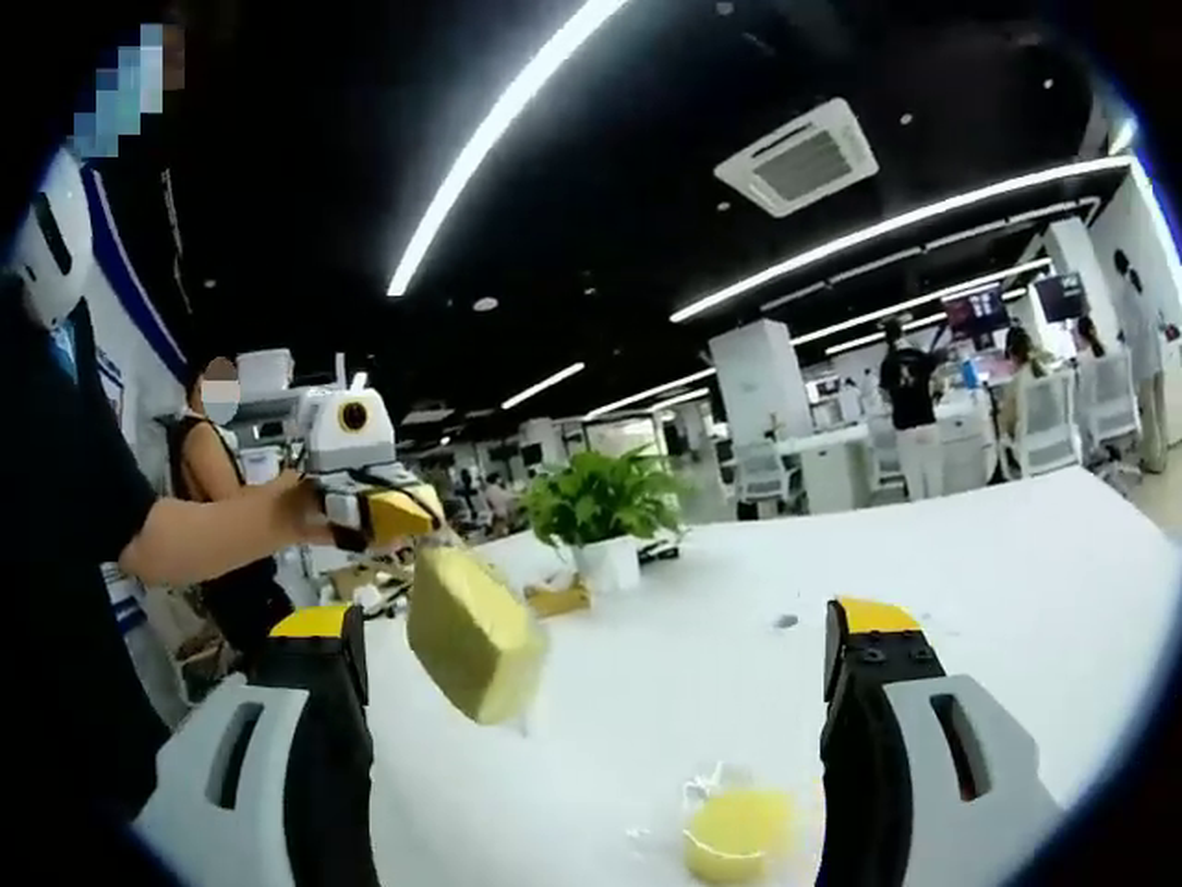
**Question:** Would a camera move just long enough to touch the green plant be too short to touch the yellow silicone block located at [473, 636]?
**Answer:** no

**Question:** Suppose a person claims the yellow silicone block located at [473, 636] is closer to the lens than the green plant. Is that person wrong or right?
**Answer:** right

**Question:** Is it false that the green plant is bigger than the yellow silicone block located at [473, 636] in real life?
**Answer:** no

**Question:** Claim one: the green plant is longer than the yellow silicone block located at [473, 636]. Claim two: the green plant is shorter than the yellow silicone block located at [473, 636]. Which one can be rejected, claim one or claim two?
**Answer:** claim two

